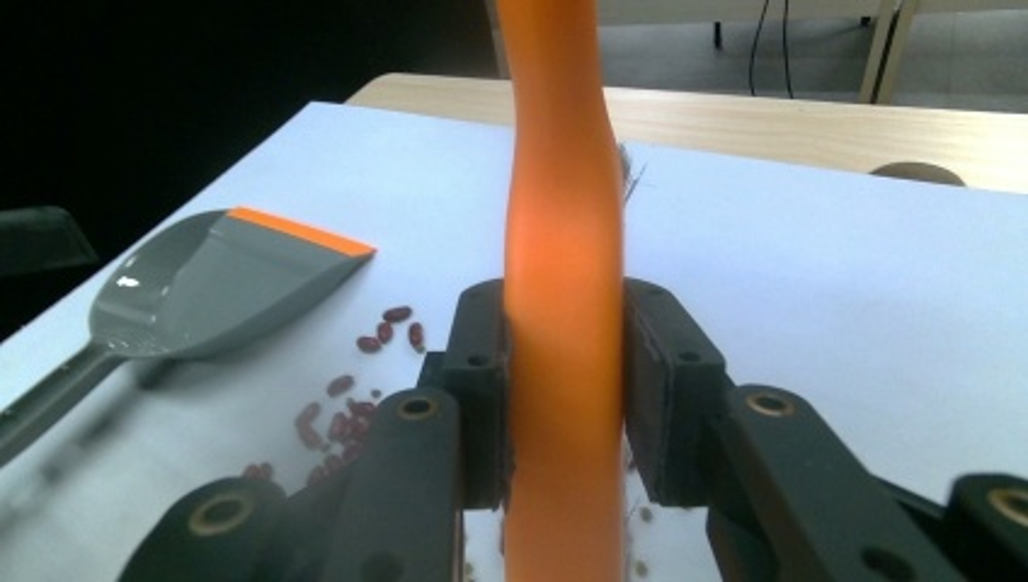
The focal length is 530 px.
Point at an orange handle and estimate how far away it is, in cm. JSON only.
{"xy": [561, 284], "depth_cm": 8.9}
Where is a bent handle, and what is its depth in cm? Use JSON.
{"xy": [61, 389], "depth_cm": 30.2}
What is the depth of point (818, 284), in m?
0.256
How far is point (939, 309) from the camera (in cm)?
23.2
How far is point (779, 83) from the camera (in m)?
1.434
